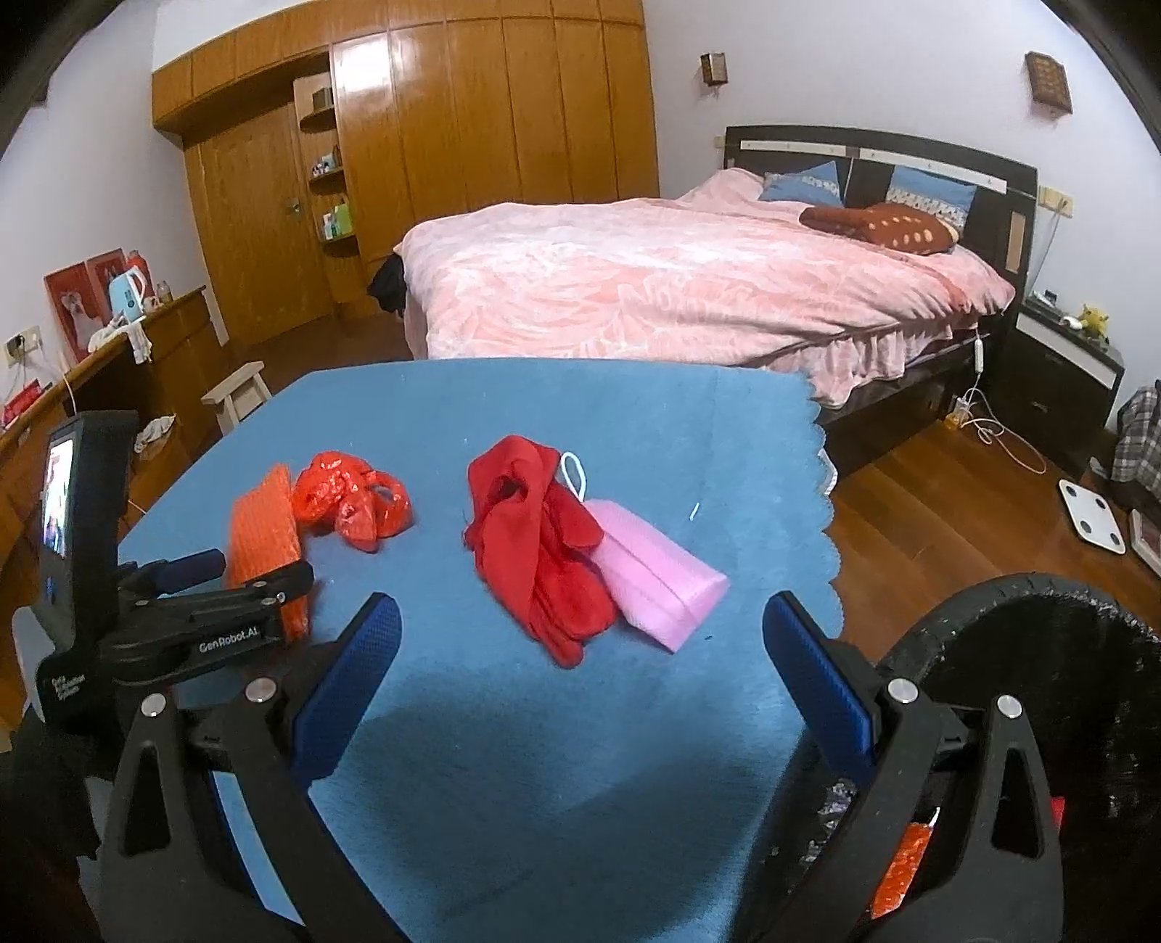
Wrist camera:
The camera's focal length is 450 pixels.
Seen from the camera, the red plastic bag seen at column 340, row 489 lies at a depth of 0.24 m.
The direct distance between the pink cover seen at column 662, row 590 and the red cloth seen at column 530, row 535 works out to 0.06 m.
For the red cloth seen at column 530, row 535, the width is 0.06 m.
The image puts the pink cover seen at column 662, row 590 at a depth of 0.18 m.
